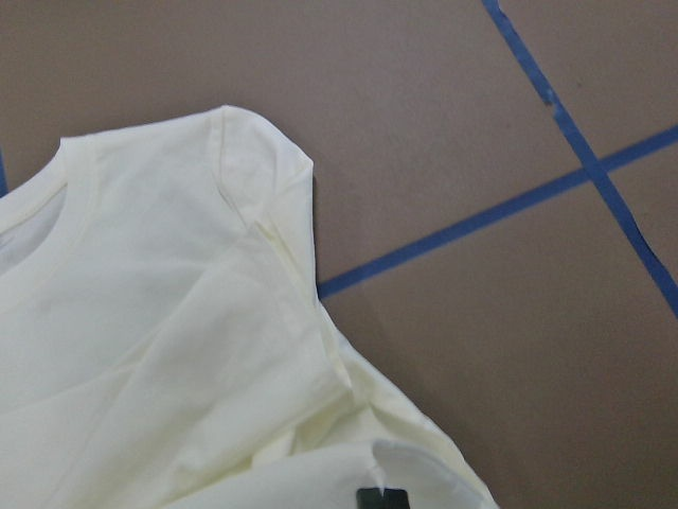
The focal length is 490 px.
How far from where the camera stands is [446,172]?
329 millimetres

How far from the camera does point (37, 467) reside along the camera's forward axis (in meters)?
0.314

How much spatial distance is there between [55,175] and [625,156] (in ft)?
1.336

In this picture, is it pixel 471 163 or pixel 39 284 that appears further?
pixel 39 284

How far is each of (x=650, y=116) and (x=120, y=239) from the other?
37.1 centimetres

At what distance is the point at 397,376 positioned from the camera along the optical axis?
29.7 centimetres

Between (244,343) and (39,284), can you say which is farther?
(39,284)

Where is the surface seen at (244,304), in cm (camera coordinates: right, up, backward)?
(-6.1, -3.3, -30.9)

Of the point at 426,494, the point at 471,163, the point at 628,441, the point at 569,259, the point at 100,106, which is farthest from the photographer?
the point at 100,106

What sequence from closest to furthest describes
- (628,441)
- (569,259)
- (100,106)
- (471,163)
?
1. (628,441)
2. (569,259)
3. (471,163)
4. (100,106)

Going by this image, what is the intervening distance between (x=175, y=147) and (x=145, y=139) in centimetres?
2.6

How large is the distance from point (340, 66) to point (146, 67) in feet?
0.520

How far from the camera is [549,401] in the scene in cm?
28.2

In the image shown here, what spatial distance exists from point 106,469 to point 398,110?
0.985 feet

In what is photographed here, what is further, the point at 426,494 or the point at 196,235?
the point at 196,235

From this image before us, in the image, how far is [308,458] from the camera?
0.697 ft

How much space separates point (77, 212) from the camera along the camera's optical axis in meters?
0.365

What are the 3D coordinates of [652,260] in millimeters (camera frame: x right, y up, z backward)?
(187, -4, -294)

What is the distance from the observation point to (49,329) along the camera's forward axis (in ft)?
1.113

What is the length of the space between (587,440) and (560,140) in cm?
18.6

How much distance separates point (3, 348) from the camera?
341mm

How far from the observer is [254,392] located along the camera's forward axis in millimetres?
292

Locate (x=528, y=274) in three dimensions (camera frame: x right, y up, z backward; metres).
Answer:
(0.116, -0.013, -0.303)
